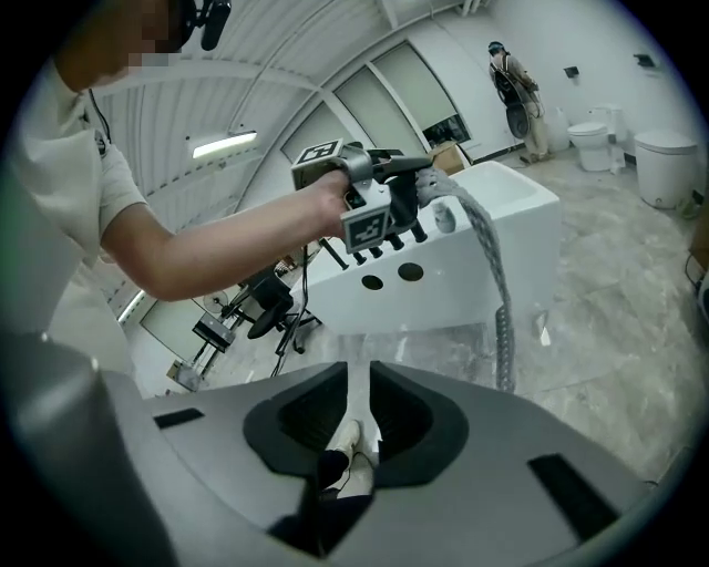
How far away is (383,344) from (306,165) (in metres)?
1.07

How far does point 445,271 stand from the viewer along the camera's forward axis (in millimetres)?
613

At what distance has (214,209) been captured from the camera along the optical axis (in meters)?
3.61

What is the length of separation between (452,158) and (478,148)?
175.4cm

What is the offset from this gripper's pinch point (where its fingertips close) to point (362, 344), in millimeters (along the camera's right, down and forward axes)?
(42, 397, 1053)

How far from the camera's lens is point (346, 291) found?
3.013 feet

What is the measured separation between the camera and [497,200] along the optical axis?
2.030 feet

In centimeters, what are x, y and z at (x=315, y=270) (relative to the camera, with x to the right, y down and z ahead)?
(-29.8, -8.2, 114.2)

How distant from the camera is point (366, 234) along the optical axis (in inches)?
7.05

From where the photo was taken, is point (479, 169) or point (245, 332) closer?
point (479, 169)

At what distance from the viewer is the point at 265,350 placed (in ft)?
6.84

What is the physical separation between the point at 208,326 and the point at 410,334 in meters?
4.88

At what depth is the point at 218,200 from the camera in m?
3.57

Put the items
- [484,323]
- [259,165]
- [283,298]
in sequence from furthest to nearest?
[259,165], [283,298], [484,323]

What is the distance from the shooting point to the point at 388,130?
248.2 centimetres

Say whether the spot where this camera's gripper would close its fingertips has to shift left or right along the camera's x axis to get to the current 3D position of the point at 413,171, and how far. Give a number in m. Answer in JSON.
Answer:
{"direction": "right", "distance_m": 0.084}

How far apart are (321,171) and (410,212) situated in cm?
12.5

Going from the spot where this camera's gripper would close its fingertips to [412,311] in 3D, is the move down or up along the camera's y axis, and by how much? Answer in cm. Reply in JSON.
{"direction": "down", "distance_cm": 10.3}

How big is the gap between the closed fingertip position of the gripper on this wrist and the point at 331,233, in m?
0.13

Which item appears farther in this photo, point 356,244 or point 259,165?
point 259,165

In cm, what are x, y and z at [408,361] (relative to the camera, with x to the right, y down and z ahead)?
(28.1, 44.4, 86.6)

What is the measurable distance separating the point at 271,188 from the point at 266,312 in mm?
3818

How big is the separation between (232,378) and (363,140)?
4886mm

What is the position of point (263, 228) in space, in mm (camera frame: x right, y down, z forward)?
(-95, -54, 151)

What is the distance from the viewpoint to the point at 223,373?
2.57m

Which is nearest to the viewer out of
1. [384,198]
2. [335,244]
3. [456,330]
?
[384,198]
